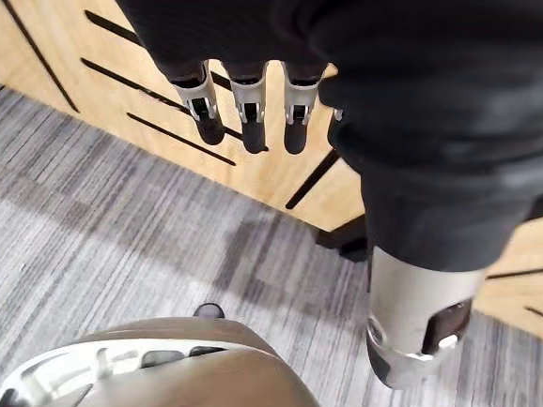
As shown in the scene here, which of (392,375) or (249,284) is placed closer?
(392,375)

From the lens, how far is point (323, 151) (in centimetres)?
40.8

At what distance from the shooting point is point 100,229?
65.9cm

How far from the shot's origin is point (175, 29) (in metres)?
0.080

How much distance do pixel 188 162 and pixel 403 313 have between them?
59.7 cm

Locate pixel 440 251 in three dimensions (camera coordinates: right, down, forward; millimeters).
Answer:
(42, 12, 69)

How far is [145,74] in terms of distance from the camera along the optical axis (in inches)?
16.48

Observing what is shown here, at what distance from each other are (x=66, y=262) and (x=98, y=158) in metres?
0.255

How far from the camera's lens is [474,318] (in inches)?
30.03

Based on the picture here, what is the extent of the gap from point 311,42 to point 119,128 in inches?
25.56

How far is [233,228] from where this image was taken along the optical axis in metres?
0.710

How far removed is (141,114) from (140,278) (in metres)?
0.344

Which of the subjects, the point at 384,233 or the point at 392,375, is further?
the point at 392,375

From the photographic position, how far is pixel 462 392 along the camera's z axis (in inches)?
27.20

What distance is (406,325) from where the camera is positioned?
0.089 meters

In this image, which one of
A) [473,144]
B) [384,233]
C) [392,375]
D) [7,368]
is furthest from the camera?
[7,368]

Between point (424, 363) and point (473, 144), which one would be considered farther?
point (424, 363)

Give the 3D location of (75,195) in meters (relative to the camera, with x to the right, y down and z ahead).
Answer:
(-0.451, -0.017, 0.677)

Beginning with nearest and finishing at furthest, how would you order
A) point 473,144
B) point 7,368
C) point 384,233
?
point 473,144 < point 384,233 < point 7,368

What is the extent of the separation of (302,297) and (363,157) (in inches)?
26.00

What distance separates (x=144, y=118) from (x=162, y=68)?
1.638ft

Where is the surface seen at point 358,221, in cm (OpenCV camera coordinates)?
(17.2, 3.6, 55.2)

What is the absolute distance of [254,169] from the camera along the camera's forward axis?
55.4 centimetres
